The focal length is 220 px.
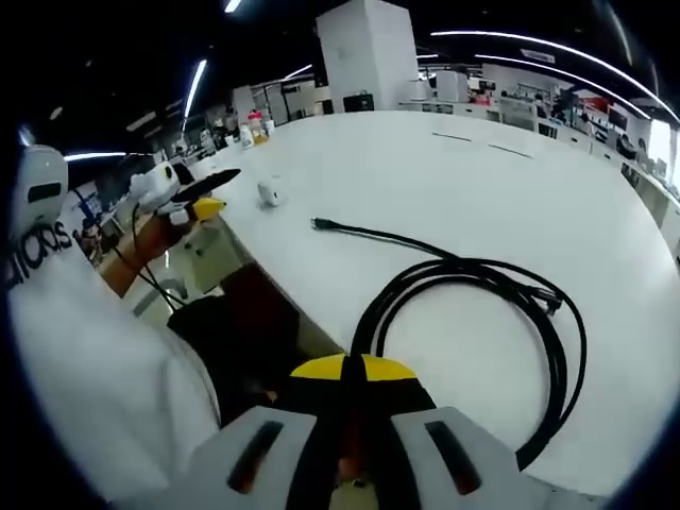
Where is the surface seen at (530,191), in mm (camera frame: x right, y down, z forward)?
(272, -103, 252)

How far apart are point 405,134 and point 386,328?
607 millimetres

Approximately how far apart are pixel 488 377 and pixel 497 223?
0.170 metres

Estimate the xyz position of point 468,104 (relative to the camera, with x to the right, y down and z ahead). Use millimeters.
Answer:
(1256, -1684, 1776)

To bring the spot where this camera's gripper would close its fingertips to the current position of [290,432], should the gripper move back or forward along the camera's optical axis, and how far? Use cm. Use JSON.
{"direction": "back", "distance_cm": 8.0}

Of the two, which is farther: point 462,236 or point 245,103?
point 245,103

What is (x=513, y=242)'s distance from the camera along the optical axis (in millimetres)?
182

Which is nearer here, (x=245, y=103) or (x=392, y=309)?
(x=392, y=309)

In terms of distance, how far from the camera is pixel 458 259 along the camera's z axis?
16.9cm

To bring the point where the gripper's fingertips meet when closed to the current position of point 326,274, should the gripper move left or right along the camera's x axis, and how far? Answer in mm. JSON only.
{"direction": "left", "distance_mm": 34}

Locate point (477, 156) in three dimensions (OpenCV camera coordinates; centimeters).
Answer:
(25.7, -21.1, 37.6)

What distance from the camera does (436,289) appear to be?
160 mm

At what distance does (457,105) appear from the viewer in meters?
1.868

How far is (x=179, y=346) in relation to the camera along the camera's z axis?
0.779 ft

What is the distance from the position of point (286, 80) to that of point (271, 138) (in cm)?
583.1

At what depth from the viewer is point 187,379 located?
0.193 meters

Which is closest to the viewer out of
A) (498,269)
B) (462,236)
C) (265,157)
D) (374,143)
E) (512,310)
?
(512,310)

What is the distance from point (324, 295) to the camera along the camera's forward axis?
17.4cm

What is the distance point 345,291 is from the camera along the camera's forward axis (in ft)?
0.572

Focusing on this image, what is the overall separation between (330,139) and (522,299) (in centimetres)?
69.0

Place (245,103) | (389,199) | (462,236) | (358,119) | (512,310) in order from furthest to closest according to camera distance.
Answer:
(245,103)
(358,119)
(389,199)
(462,236)
(512,310)

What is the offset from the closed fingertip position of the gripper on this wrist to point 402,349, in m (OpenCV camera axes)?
(0.020, 0.001, 0.003)

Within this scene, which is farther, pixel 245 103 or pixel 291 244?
pixel 245 103

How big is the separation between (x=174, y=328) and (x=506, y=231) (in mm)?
526

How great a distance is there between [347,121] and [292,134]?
0.285m

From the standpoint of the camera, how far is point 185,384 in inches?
7.26

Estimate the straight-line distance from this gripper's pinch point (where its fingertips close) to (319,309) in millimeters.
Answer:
55
